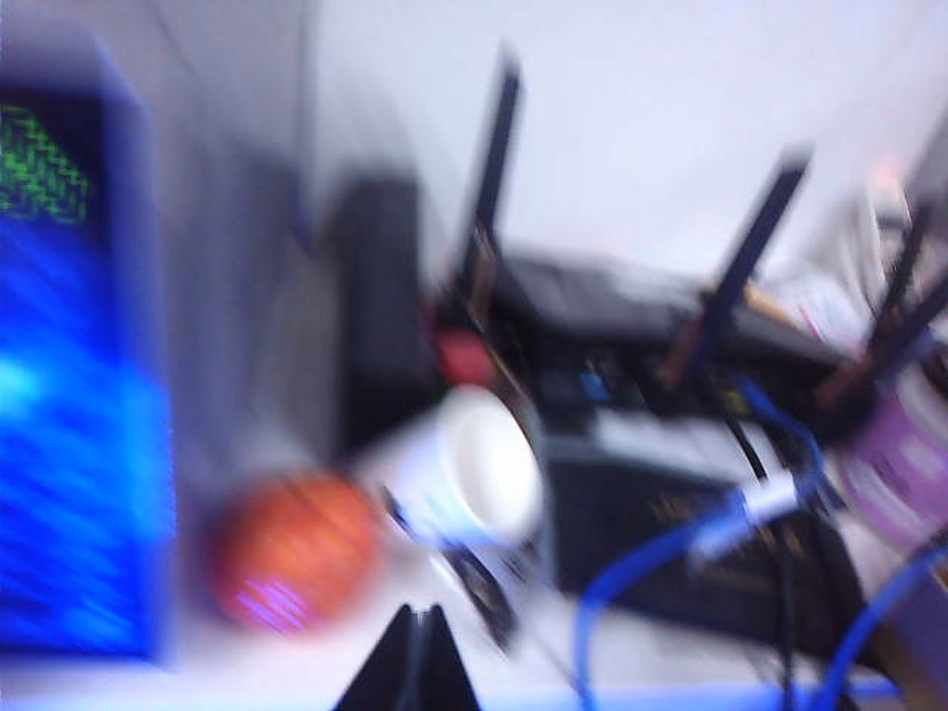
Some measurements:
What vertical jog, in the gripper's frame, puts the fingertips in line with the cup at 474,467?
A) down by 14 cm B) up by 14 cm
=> A) down by 14 cm
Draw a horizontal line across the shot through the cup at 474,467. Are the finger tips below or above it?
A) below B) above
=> A) below
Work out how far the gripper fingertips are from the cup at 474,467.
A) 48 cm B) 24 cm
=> B) 24 cm
